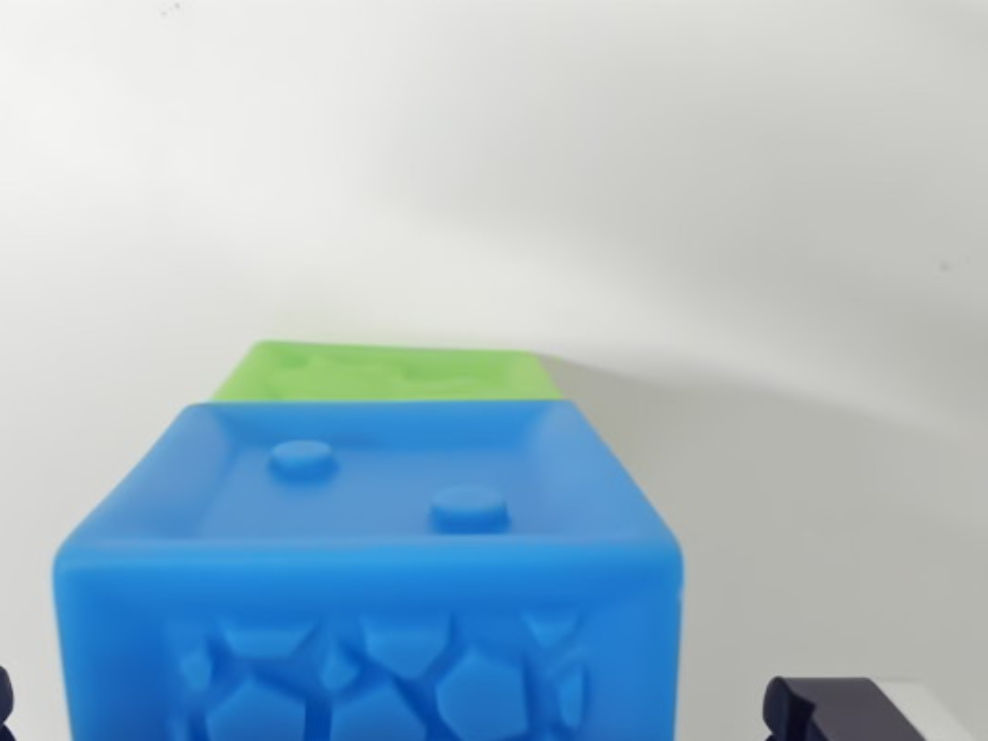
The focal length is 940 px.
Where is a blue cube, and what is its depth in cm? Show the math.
Pixel: (369, 633)
Edge pixels: (64, 646), (676, 646)
Size in the image = 676 - 64 = 612 px
Physical size ≈ 5.3 cm
Depth = focal length · physical size / size in the image = 940 · 5.3 / 612 = 8.1 cm
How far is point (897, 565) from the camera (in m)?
0.190
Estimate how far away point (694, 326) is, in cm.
17.6
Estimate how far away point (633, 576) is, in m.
0.080
